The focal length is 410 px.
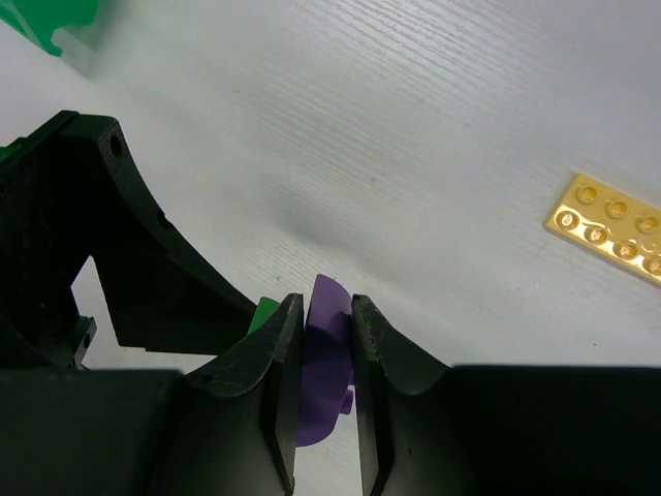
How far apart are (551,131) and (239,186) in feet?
0.621

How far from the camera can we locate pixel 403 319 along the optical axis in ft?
0.845

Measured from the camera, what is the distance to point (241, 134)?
26.7 centimetres

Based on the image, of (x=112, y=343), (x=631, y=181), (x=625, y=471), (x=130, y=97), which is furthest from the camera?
(x=112, y=343)

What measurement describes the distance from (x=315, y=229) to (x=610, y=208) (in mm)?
163

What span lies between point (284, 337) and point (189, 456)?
0.060 m

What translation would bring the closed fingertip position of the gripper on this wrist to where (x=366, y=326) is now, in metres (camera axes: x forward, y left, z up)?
(-0.041, -0.010, 0.000)

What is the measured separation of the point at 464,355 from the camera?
0.250 m

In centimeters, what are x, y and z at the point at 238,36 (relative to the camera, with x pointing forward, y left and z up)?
(25.6, 5.6, 13.3)

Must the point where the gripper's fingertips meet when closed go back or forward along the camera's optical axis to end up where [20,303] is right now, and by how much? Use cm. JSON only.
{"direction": "back", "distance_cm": 3.6}

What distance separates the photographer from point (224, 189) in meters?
0.278

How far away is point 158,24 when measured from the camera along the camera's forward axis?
0.270 metres

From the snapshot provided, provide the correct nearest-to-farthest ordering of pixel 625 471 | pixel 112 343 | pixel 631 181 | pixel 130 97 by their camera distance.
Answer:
pixel 625 471, pixel 631 181, pixel 130 97, pixel 112 343

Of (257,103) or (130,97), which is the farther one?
(130,97)

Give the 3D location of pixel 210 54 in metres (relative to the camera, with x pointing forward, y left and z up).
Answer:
(0.263, 0.076, 0.125)

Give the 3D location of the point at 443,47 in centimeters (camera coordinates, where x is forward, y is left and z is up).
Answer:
(22.3, -6.4, 11.0)

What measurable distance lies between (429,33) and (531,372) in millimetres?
233

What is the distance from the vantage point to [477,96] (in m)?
0.222

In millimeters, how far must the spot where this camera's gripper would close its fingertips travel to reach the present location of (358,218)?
114

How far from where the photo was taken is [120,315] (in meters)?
0.168

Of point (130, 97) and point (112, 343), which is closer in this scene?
point (130, 97)

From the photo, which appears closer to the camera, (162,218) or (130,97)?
(162,218)

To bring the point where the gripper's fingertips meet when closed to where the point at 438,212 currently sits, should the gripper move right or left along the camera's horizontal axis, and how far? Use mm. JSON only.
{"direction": "right", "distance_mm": 66}

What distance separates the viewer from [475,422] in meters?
0.030

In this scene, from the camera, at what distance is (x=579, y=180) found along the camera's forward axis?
208 mm

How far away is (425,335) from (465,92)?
0.145 m

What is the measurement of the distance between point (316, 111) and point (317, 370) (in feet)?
0.551
